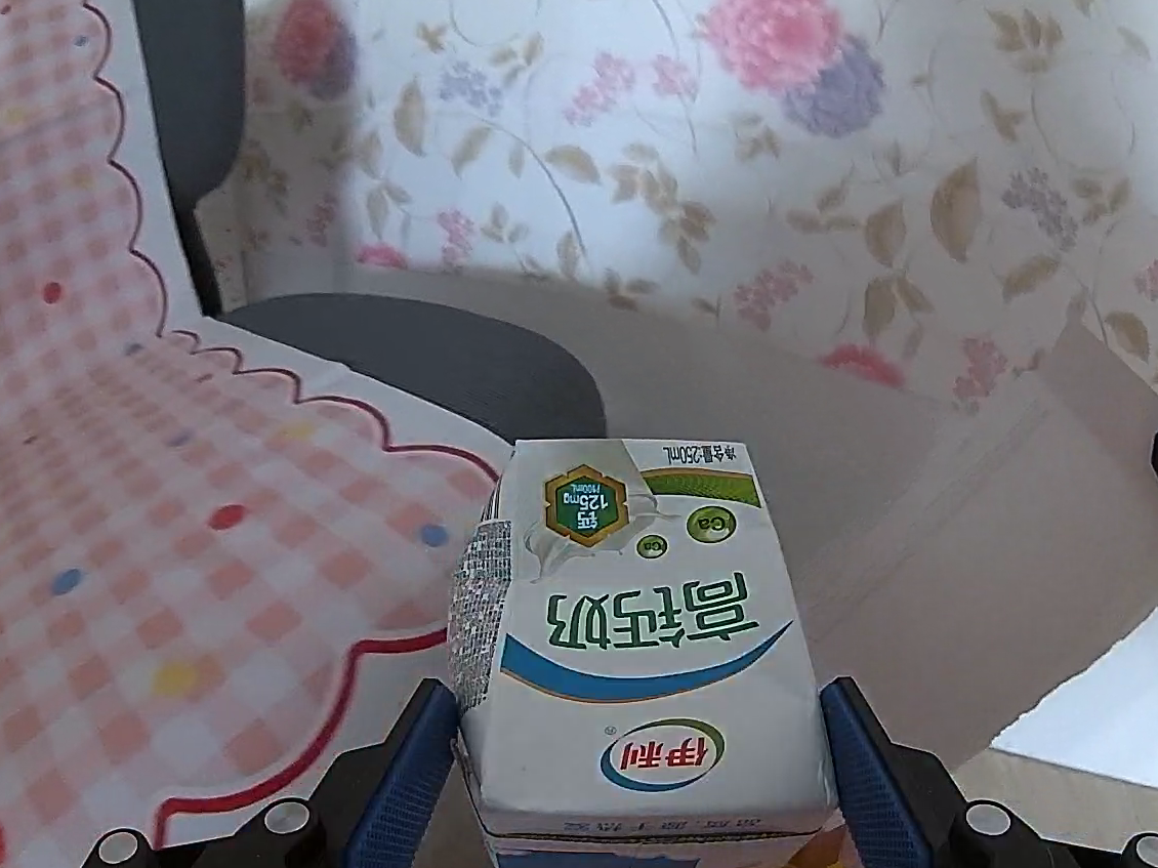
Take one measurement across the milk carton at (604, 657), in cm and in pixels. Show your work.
True size ≈ 7.1 cm
Opposite edges: (452, 670), (804, 642)
Size in the image = √((804 − 452)² + (670 − 642)²) = 353 px
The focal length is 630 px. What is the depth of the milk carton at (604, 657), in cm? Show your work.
Distance from the camera = focal length × true size ÷ size in the image = 630 × 7.1 ÷ 353 = 12.7 cm
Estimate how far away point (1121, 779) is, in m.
0.661
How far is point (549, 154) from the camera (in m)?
0.482
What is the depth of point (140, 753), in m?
0.124
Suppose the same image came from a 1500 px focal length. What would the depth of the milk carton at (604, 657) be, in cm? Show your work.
Distance from the camera = focal length × true size ÷ size in the image = 1500 × 7.1 ÷ 353 = 30.2 cm
